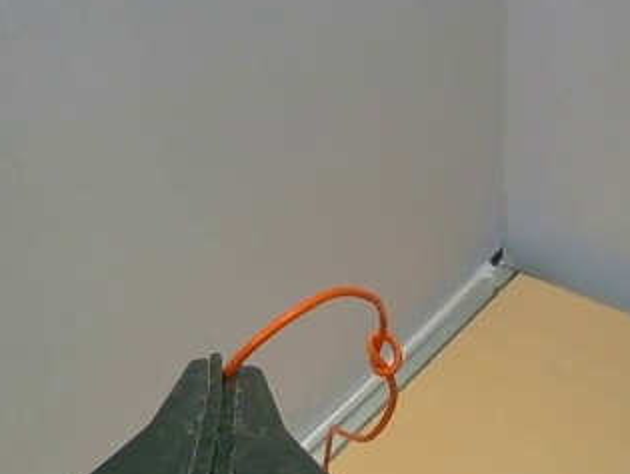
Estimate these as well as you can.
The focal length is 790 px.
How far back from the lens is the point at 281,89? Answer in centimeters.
Approximately 53.3 cm.
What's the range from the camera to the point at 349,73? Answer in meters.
Approximately 0.581 m.
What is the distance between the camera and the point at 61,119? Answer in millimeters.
Approximately 416 mm.
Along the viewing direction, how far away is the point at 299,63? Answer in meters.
Approximately 0.538 m.
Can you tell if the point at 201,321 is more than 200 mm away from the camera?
Yes.
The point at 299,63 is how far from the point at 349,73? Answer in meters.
Approximately 0.056 m.
